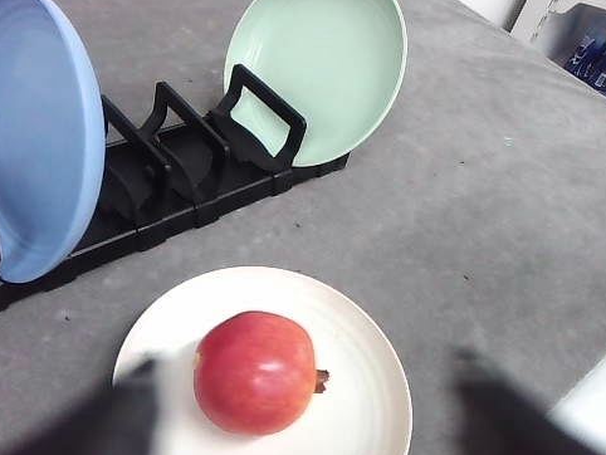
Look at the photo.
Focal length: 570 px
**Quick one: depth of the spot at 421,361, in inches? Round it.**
Roughly 18 inches

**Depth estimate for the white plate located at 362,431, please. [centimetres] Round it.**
Roughly 40 centimetres

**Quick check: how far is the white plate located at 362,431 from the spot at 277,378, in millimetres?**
Roughly 90 millimetres

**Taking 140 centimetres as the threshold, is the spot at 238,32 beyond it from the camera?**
No

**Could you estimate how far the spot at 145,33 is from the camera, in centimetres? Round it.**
Roughly 72 centimetres

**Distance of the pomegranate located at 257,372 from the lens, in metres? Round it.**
Roughly 0.34 metres

